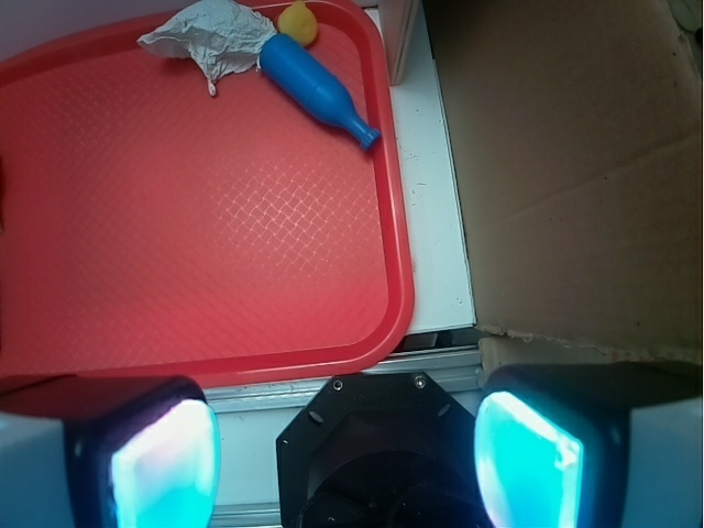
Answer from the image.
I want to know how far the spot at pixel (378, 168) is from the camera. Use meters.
About 0.28 m
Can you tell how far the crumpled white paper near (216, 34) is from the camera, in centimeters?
About 26 cm
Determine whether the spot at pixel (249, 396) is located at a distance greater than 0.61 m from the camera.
No
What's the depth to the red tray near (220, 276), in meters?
About 0.28 m
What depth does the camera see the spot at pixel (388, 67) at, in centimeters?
About 28 cm
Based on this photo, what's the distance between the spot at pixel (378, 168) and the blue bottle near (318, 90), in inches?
About 3 in
